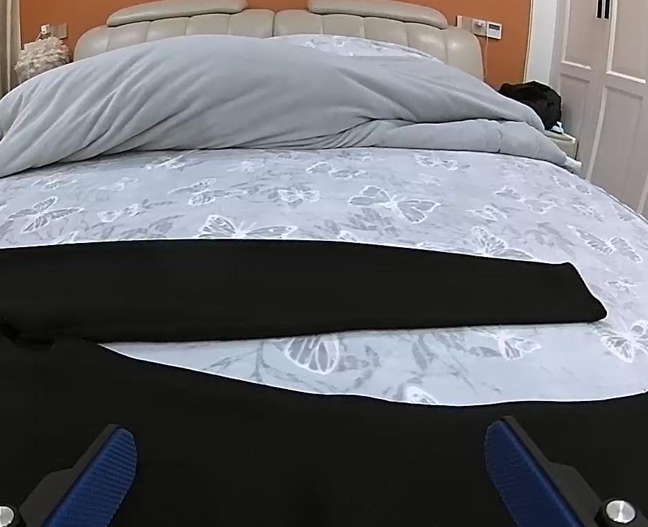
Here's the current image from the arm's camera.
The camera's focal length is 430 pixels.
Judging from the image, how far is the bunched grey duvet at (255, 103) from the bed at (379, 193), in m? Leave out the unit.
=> 0.370
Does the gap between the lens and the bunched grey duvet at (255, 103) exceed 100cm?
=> No
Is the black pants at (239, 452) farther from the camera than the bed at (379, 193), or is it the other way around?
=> bed
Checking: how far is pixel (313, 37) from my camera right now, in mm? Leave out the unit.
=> 1483
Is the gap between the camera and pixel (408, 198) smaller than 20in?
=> No
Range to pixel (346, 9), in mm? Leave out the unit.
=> 1611
